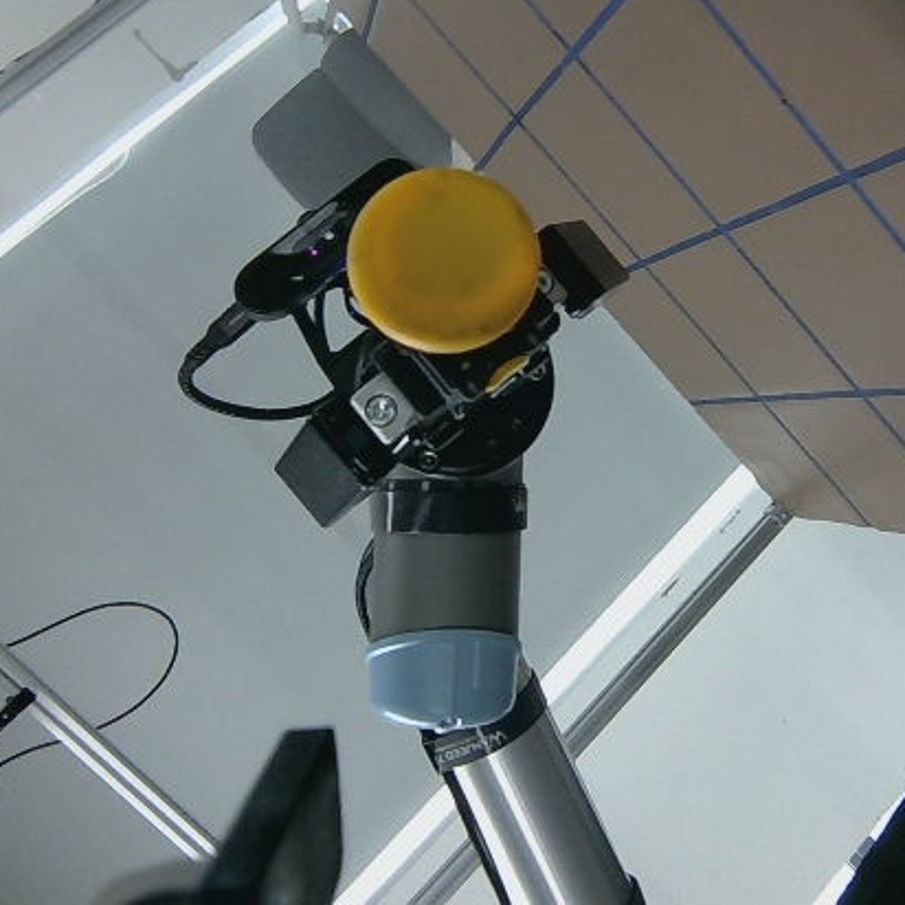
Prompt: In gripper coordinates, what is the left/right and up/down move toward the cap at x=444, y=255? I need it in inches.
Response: To line the gripper up with the cap at x=444, y=255 in its own frame, it should move 1.8 in left and 3.0 in up.

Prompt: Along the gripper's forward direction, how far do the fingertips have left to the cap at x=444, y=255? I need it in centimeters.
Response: Along where the gripper points, the separation between its tips and the cap at x=444, y=255 is 12.8 cm.

